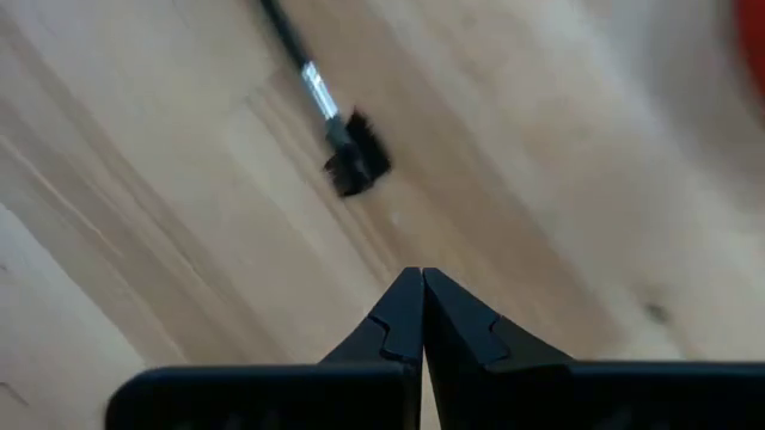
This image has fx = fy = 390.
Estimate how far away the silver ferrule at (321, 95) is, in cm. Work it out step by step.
True size ≈ 2.2 cm
Opposite edges: (304, 64), (332, 116)
Apparent size = sqrt((332 - 304)^2 + (116 - 64)^2) = 59 px
Depth = focal length * true size / apparent size = 390 * 2.2 / 59 = 14.5 cm
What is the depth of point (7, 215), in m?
0.159
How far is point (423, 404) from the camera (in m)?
0.161
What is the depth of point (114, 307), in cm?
16.2
